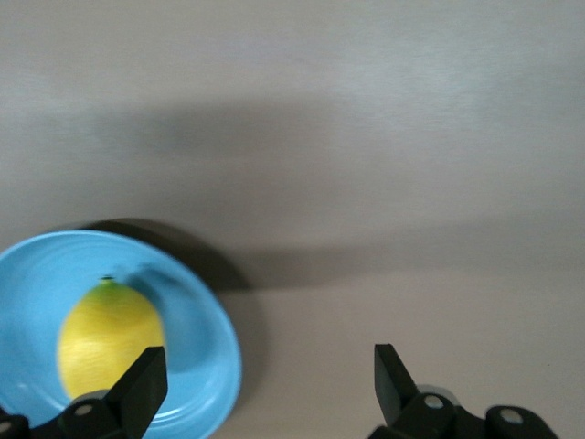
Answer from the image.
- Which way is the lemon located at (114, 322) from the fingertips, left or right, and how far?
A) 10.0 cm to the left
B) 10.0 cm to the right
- A
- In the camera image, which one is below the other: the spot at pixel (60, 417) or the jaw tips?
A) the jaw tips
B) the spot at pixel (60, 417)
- B
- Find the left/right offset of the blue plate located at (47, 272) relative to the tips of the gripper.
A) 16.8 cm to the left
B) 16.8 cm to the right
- A
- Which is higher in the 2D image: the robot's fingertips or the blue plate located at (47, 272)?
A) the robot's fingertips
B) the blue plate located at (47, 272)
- B
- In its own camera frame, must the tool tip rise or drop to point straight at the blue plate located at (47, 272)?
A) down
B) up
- B
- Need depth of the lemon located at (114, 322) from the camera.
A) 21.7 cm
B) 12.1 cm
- A
